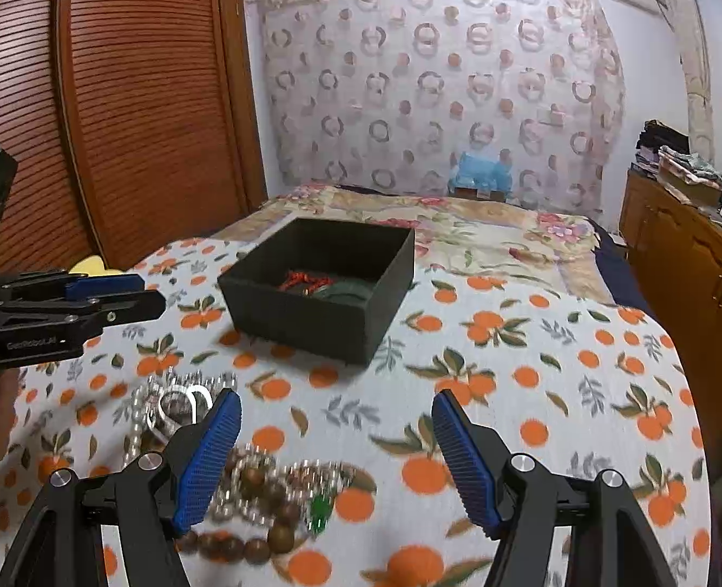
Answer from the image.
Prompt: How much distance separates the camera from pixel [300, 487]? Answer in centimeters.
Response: 15.7 centimeters from the camera.

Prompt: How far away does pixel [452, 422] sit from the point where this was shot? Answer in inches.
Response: The depth is 3.8 inches.

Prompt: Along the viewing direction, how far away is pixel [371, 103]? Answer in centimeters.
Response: That's 186.0 centimeters.

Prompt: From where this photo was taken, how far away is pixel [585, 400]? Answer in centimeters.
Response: I'd estimate 19.2 centimeters.

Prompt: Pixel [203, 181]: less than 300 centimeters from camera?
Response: yes

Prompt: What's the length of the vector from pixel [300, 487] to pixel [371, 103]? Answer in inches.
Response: They're about 84.4 inches apart.

